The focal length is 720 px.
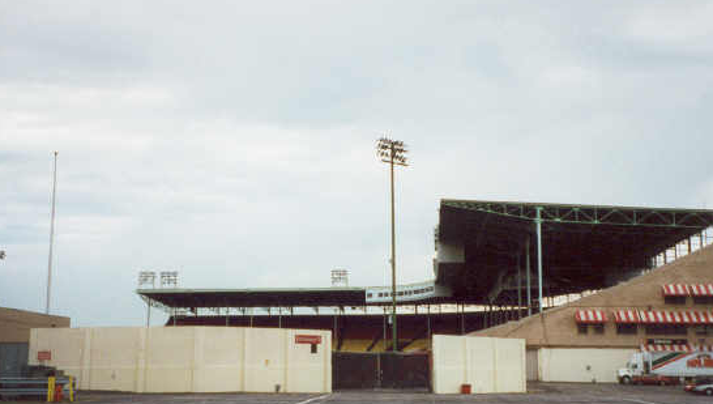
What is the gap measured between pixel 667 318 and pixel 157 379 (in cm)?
4671

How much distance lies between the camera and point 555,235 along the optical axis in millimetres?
74684

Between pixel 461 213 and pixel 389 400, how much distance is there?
102 feet

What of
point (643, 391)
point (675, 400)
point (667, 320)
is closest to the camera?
point (675, 400)

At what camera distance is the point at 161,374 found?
41.8m

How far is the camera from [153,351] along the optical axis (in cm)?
4211

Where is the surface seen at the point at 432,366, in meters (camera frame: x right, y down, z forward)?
(4.91, 10.58, 46.06)

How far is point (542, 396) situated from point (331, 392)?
13026 mm

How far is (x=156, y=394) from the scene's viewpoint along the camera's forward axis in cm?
4112

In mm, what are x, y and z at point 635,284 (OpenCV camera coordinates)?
(26241, 7751, 67681)

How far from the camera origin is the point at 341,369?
47.9 m

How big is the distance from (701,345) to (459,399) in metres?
36.5

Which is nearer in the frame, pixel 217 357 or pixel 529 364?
pixel 217 357

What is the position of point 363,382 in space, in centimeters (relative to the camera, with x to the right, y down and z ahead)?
(48, 1207, 4795)

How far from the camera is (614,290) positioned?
6735 centimetres

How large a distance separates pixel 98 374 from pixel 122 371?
1474 mm

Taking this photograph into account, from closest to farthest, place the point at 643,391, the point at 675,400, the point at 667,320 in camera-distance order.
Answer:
the point at 675,400
the point at 643,391
the point at 667,320

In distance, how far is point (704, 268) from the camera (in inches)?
2655

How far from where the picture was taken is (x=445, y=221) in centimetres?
6886

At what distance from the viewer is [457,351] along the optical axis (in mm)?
46267

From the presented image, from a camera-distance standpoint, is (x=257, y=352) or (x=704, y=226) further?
(x=704, y=226)

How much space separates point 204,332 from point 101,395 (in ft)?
21.6
